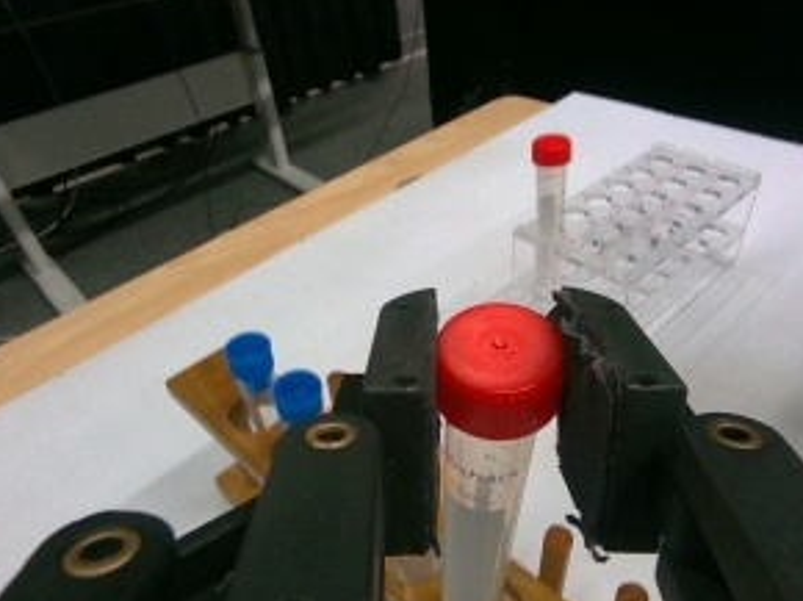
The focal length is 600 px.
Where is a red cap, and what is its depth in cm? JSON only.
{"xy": [499, 344], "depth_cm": 8.6}
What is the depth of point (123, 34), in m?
1.67
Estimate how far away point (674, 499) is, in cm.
7.2
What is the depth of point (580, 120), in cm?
64.1
